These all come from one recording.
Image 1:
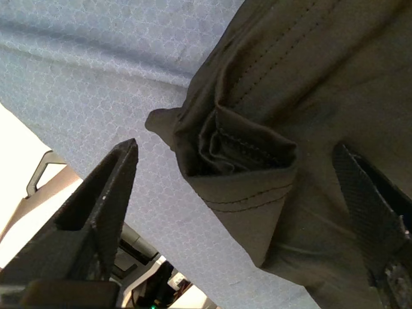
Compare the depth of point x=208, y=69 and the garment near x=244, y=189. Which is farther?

Point x=208, y=69

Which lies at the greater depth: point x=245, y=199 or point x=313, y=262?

Point x=313, y=262

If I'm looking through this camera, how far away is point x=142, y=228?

22.7 cm

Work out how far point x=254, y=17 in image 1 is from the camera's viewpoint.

11.7 cm

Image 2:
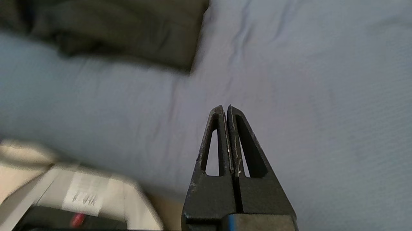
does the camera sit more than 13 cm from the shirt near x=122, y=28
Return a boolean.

True

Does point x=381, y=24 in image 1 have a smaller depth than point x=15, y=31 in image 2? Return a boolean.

True

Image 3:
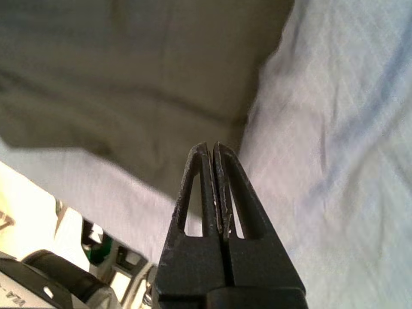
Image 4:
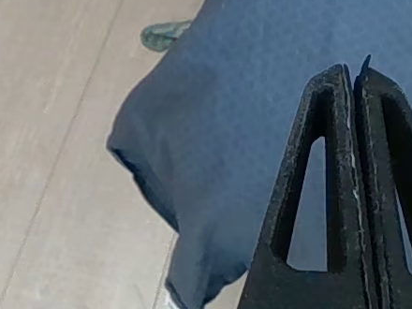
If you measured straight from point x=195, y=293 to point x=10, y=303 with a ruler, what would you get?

54.8 cm

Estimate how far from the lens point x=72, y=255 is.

99.3 cm

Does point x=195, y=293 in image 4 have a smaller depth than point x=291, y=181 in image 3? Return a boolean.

False

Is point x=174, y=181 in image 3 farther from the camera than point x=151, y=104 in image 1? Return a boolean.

True

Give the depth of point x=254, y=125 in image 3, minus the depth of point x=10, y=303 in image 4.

-79.1 cm

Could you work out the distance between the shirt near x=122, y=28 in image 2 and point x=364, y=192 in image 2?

38.7 cm

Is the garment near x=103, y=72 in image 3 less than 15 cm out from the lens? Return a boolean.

False

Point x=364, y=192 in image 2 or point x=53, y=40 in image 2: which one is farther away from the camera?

Point x=53, y=40 in image 2

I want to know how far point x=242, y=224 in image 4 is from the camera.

41.6 cm

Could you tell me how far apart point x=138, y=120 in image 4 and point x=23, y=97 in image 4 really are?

68.1 cm

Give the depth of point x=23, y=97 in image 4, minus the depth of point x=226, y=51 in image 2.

76.8 cm

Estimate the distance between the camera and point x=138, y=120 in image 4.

46.1 cm

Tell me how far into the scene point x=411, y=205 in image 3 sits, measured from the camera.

16.5 cm

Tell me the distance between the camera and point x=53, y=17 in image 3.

20.1 cm

